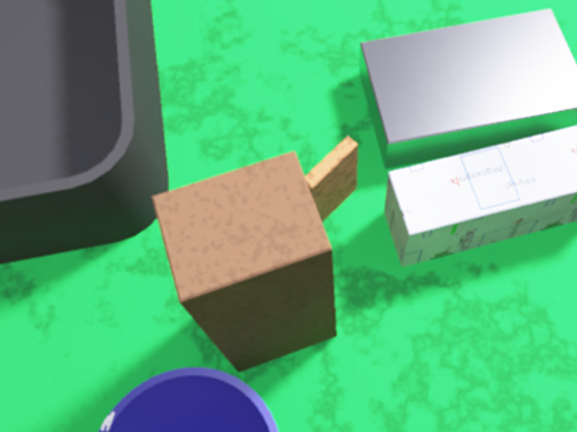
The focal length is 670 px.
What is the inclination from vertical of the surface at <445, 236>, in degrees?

0 degrees

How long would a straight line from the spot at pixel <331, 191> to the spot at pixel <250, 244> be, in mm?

129 millimetres

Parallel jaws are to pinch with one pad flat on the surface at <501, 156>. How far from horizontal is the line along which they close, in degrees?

90 degrees

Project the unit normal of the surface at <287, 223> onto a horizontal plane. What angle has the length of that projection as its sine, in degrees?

0 degrees

